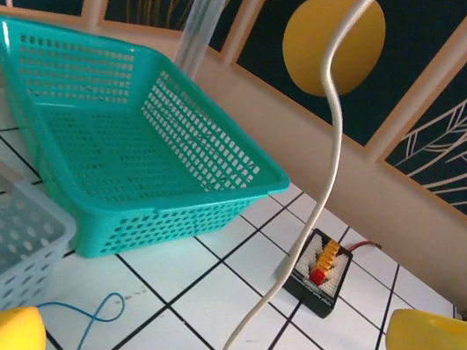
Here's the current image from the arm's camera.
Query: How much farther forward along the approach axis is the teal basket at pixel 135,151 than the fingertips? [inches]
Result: Along the gripper's pointing direction, the teal basket at pixel 135,151 lies ahead of the fingertips by 16.3 in.
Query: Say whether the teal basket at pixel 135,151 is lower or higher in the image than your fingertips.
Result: In the image, the teal basket at pixel 135,151 appears higher than the fingertips.
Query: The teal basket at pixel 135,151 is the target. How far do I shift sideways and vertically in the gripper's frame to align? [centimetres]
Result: The alignment correction needed for the teal basket at pixel 135,151 in the gripper frame is 11.1 cm left and 9.0 cm down.
